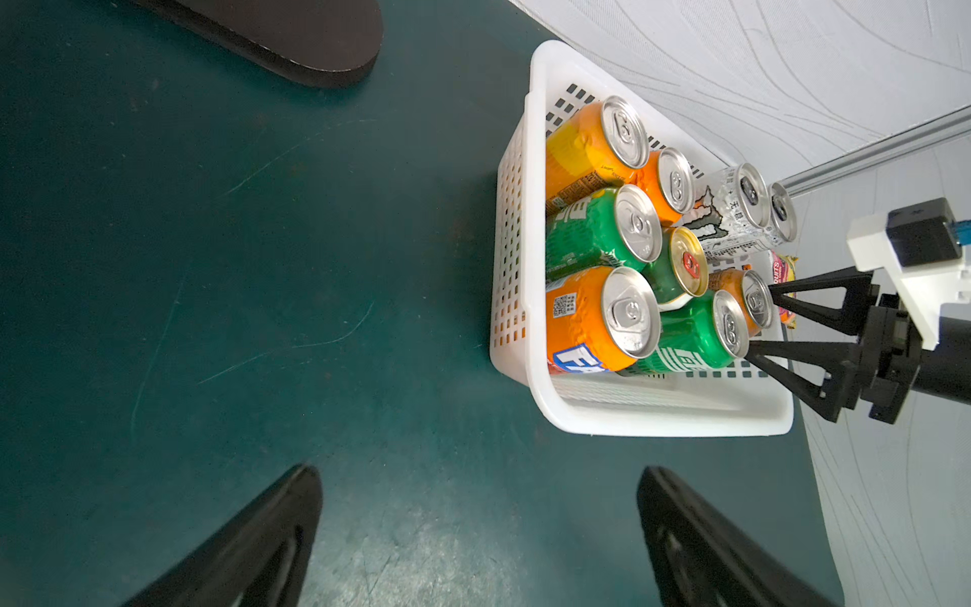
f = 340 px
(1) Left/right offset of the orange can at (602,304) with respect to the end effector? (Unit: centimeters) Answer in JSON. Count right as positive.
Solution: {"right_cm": 7.1}
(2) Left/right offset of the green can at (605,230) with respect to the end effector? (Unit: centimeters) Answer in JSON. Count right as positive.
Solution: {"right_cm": 8.3}
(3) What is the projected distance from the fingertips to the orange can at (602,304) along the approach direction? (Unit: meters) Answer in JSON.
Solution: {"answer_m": 0.112}
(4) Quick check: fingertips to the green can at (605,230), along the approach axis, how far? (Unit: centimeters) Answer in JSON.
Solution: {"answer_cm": 15.8}
